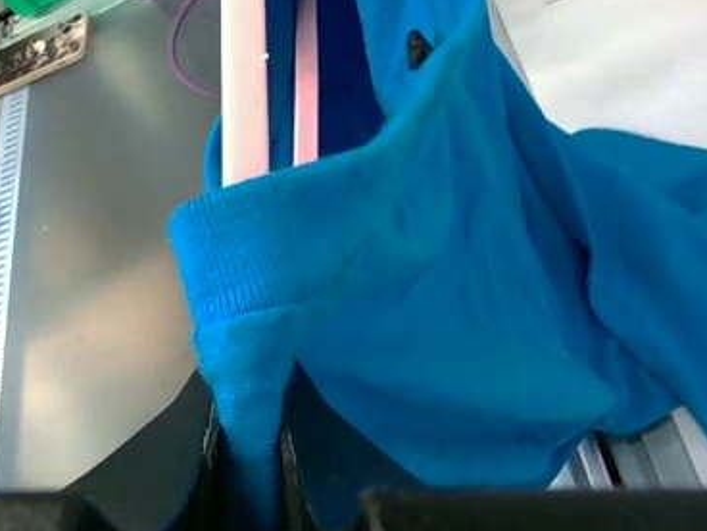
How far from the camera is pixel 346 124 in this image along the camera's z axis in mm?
177

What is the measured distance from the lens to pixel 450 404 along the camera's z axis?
0.20m

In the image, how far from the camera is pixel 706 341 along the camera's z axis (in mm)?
438

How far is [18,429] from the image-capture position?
0.62 metres

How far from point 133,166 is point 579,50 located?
16.28 inches

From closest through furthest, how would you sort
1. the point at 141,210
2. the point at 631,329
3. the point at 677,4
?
the point at 631,329 < the point at 677,4 < the point at 141,210

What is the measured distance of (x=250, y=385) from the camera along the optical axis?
0.337 ft

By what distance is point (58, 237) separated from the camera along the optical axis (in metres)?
0.71

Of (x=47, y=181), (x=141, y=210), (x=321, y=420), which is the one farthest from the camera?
(x=47, y=181)

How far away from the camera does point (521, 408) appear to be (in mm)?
232

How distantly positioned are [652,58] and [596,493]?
0.59 meters

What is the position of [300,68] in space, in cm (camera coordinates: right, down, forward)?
(-1.1, -4.2, 15.8)

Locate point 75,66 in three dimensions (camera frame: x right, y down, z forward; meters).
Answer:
(-0.321, -0.231, 0.834)

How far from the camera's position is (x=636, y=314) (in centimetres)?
44.4

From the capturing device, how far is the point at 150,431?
9.3cm

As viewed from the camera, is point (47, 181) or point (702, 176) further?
point (47, 181)

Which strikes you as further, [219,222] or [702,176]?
[702,176]

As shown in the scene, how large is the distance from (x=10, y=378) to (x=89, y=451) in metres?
0.13

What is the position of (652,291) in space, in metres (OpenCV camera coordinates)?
(0.165, 0.014, 0.443)

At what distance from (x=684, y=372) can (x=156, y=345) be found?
0.38 m

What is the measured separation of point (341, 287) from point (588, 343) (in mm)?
351

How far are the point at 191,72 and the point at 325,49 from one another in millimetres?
619
